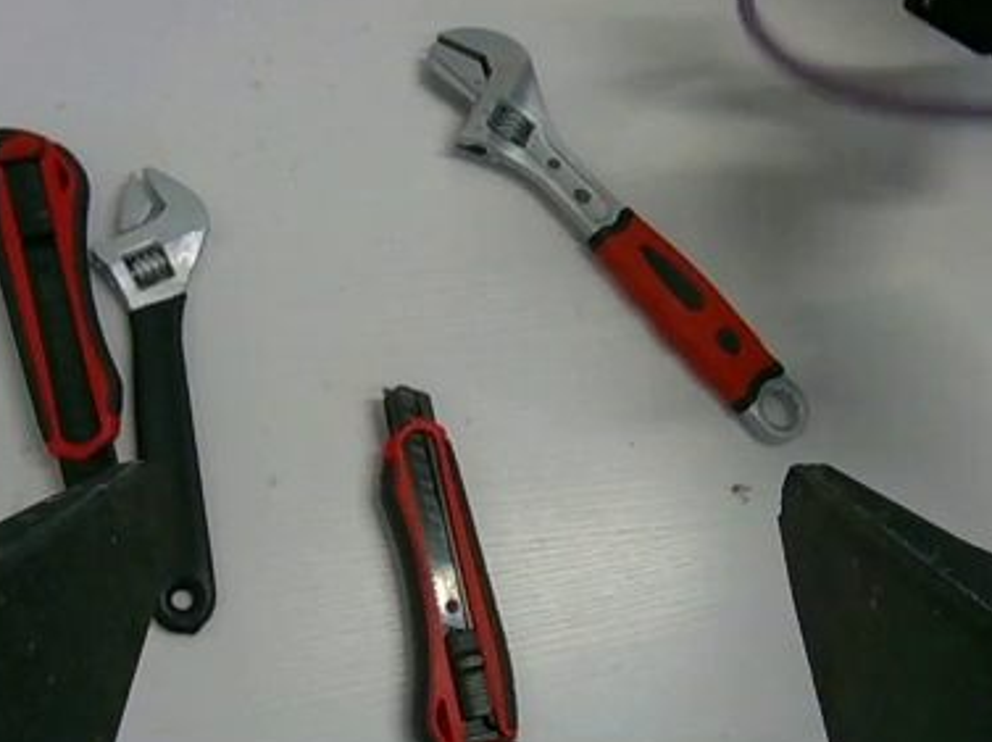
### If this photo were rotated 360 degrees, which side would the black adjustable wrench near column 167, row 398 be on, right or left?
left

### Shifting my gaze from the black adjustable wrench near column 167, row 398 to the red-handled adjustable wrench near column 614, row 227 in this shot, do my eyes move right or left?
right

